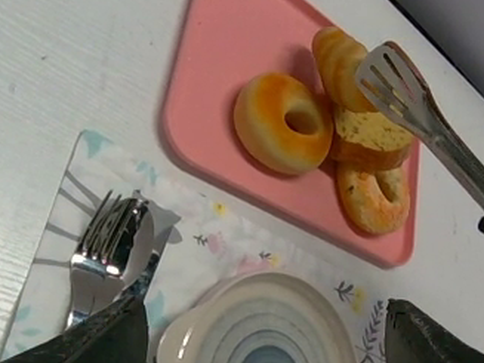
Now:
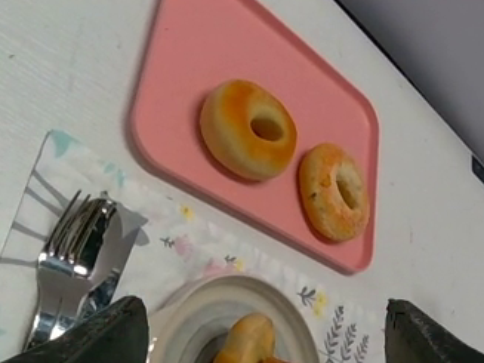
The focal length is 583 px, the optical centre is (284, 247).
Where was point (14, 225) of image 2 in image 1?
[47, 226]
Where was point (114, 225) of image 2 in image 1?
[146, 225]
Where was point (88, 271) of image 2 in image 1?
[120, 271]
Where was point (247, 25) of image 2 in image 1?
[282, 16]
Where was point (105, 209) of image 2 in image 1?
[136, 209]
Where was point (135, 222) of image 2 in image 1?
[168, 221]
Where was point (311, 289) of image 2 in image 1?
[349, 284]
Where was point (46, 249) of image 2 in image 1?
[79, 249]
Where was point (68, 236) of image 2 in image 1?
[100, 236]
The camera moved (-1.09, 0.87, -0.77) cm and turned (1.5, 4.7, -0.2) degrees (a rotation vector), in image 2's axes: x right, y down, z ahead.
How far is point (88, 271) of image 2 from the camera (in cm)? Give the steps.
Same point in image 1: (120, 271)
Lens distortion: small
Without the rotation = (120, 271) rotated by (-1.5, -4.7, 0.2) degrees = (67, 287)
Shift in x = 67 - 88 = -21 px
Pixels from centre = 67 - 284 = -217 px
Depth = (focal length * move right - pixels from centre * move ahead) / shift = (583 * (-1.09) - (-217) * (-0.77)) / (-21) = (-635.47 - 167.09) / (-21) = -802.56 / (-21) = 38.2 cm
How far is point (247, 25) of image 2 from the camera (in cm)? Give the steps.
Same point in image 1: (282, 16)
Lens distortion: small
Without the rotation = (282, 16) rotated by (-1.5, -4.7, 0.2) degrees = (235, 33)
Shift in x = 235 - 247 = -12 px
Pixels from centre = 235 - 284 = -49 px
Depth = (focal length * move right - pixels from centre * move ahead) / shift = (583 * (-1.09) - (-49) * (-0.77)) / (-12) = (-635.47 - 37.73) / (-12) = -673.2 / (-12) = 56.1 cm
